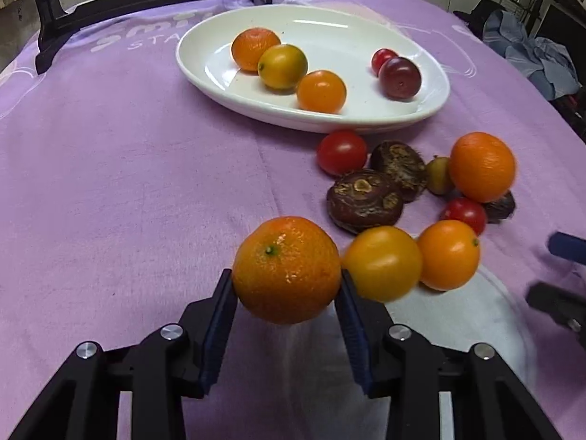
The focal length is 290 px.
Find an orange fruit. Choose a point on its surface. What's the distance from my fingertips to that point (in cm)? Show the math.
Where the fingertips would meet: at (283, 281), depth ≈ 13.1 cm
Orange fruit: at (287, 266), depth ≈ 10.1 cm
Forward = object depth - fingertip depth = 10.1 - 13.1 = -3.0 cm
Right of the fingertips ≈ 0.1 cm
Down from the fingertips ≈ -1.3 cm
Distance = sqrt(forward^2 + right^2 + down^2) = sqrt((-3.0)^2 + 0.1^2 + (-1.3)^2) = 3.3 cm
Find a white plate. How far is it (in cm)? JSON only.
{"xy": [337, 42], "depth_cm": 30.0}
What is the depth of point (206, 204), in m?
0.165
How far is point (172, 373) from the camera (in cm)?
6.4
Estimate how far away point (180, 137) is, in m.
0.195
